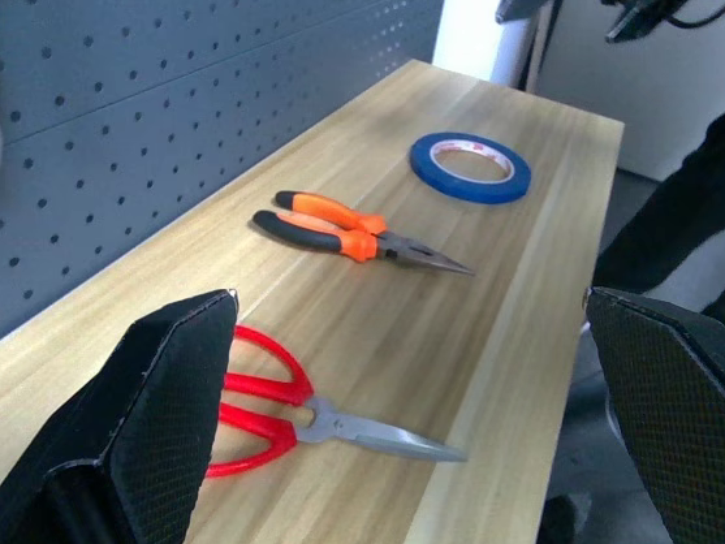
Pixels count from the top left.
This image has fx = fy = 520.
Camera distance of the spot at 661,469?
0.079m
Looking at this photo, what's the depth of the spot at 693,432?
0.071m
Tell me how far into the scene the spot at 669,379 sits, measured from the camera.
0.077m
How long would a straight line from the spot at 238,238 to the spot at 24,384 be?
0.159m
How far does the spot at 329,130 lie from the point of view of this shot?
0.509m
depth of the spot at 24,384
0.261m
